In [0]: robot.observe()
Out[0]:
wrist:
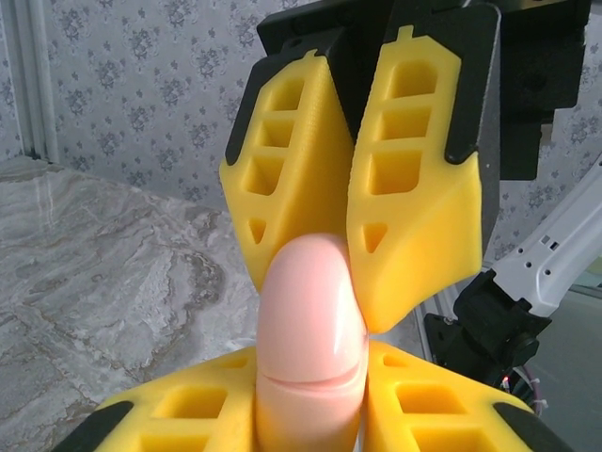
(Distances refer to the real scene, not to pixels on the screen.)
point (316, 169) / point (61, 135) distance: 31 inches.
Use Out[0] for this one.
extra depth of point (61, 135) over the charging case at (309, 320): 26 inches.
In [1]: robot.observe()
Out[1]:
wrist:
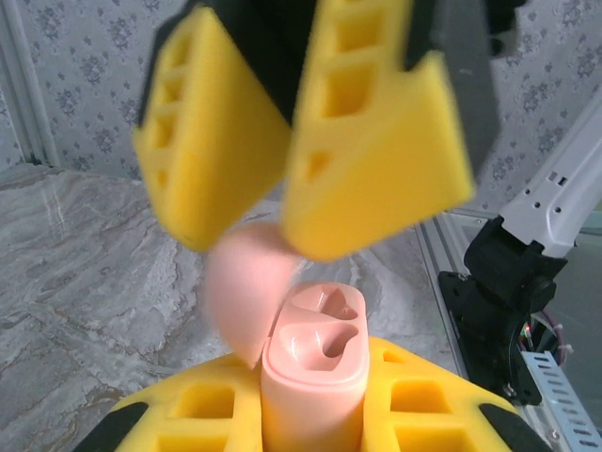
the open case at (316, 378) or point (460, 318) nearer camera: The open case at (316, 378).
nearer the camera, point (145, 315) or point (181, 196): Point (181, 196).
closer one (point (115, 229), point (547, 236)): Point (547, 236).
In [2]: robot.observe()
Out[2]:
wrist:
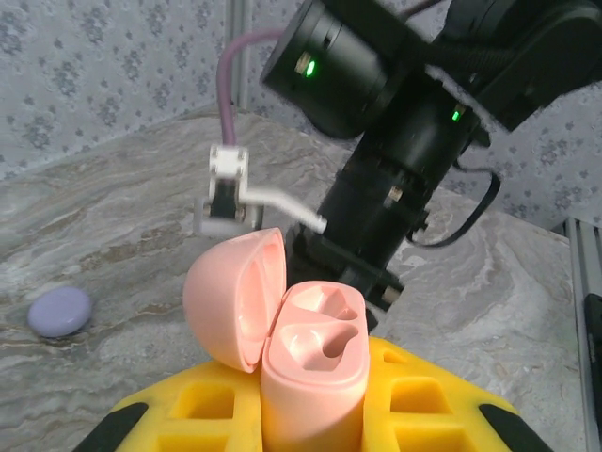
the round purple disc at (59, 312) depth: 13 inches.
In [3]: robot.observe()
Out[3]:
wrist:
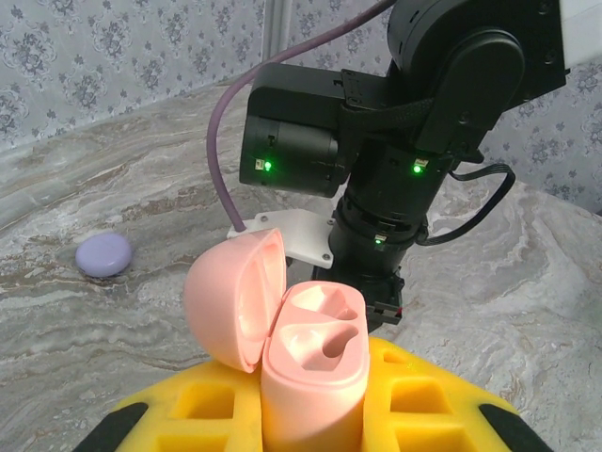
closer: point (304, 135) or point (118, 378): Point (304, 135).
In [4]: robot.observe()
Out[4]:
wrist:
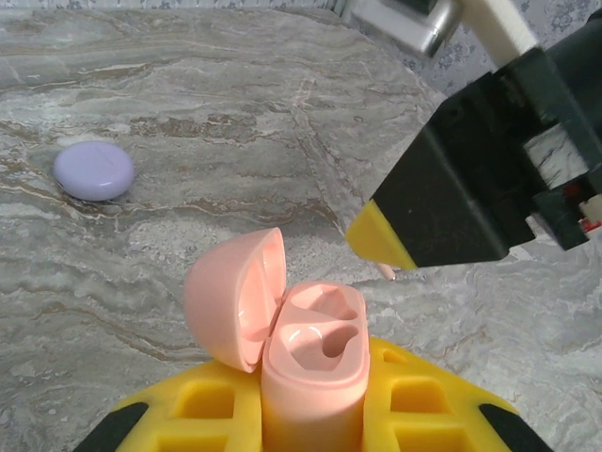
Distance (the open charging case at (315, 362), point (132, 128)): 12 inches.
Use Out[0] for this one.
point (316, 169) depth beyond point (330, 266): 1 inch.
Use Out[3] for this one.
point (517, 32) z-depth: 6 inches.
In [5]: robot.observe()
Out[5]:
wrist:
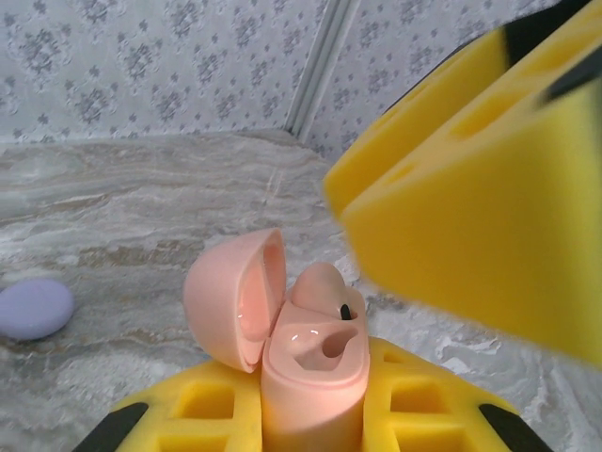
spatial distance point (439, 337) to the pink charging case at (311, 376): 16 inches.
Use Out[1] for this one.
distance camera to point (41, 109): 27 inches.
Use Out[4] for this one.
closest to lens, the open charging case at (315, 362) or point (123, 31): The open charging case at (315, 362).
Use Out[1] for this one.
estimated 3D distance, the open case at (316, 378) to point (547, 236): 14 inches.
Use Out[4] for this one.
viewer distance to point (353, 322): 3 inches.
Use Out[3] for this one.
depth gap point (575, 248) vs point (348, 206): 10 inches.
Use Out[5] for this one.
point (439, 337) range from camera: 17 inches.
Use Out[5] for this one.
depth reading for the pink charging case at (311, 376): 2 inches.
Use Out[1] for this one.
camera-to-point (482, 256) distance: 15 inches.
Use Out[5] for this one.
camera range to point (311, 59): 29 inches.
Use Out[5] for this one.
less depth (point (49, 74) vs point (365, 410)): Point (365, 410).
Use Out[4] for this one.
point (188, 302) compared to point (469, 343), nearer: Point (188, 302).
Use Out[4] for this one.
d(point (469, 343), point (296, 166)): 8 inches.
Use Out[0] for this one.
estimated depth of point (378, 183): 3 inches.
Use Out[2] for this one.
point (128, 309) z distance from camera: 14 inches.
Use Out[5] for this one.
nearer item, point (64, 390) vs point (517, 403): Point (64, 390).
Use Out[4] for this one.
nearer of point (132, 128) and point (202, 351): Point (202, 351).
